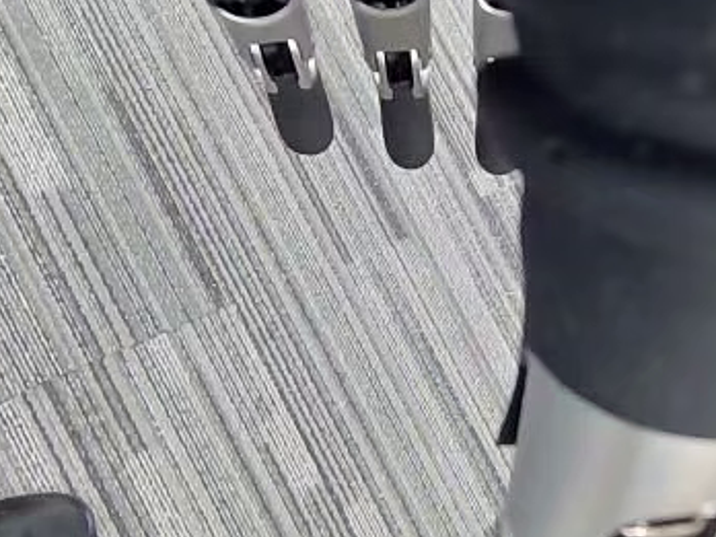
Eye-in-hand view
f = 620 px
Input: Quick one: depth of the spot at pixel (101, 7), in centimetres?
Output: 66.6 cm
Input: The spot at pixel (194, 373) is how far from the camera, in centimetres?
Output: 60.3 cm
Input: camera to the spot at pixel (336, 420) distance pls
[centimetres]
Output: 62.5 cm
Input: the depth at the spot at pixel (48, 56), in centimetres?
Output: 64.0 cm
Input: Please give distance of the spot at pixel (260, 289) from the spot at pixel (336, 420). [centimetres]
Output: 14.8 cm
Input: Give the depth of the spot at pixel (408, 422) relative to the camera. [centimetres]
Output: 64.5 cm
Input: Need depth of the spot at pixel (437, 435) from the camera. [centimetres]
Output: 65.1 cm
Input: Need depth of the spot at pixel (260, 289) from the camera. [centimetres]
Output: 63.8 cm
